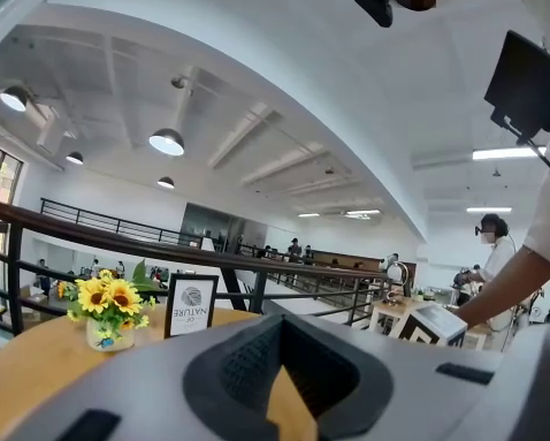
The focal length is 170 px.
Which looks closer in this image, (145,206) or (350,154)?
(350,154)

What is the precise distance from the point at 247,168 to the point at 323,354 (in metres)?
5.44

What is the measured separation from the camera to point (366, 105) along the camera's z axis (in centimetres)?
192.1

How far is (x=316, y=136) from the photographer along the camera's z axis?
140.9 cm

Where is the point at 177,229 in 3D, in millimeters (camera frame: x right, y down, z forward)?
(-3053, 261, 5068)

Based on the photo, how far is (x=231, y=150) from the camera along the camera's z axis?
436.0 cm

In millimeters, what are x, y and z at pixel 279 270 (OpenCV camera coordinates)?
(25, 314, 1069)

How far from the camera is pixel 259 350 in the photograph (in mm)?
71

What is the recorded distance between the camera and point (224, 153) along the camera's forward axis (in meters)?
4.46

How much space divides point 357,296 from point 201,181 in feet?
18.03

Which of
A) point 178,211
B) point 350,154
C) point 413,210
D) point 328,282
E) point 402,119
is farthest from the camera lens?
point 178,211

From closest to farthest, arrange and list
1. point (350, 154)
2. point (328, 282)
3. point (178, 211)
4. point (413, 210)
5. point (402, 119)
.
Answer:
point (350, 154), point (402, 119), point (413, 210), point (328, 282), point (178, 211)

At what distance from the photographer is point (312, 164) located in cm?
408.0

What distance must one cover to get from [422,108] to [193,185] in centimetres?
597.8

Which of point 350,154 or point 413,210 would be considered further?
point 413,210

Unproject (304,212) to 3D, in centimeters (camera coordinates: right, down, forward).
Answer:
(104.2, -29.3, 612.5)

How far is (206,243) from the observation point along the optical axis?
510.0 centimetres

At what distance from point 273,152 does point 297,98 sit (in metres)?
3.18

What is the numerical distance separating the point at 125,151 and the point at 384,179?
626.8 centimetres

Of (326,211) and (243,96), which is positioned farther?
(326,211)

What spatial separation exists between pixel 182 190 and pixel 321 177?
4213 millimetres

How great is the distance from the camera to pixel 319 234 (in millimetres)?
5965

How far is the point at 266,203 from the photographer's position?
6400 millimetres
